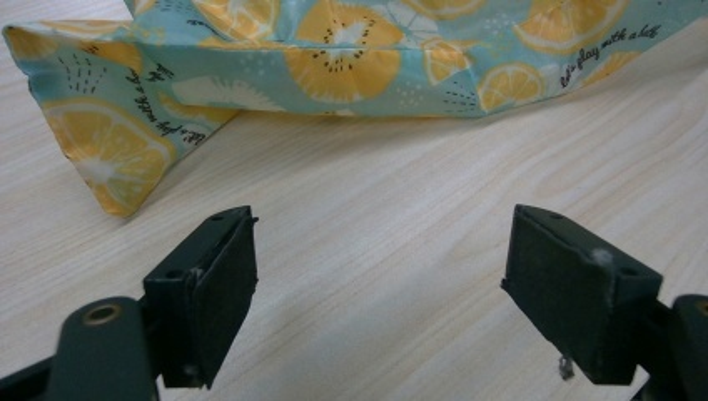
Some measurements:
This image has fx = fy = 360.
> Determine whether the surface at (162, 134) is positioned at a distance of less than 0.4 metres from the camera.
Yes
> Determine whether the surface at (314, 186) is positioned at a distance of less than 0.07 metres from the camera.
No
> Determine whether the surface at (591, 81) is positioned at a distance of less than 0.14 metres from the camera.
No
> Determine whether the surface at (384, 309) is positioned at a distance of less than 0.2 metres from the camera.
Yes
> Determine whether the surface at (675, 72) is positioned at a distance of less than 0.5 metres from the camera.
Yes
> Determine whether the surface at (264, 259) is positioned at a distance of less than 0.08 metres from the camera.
No
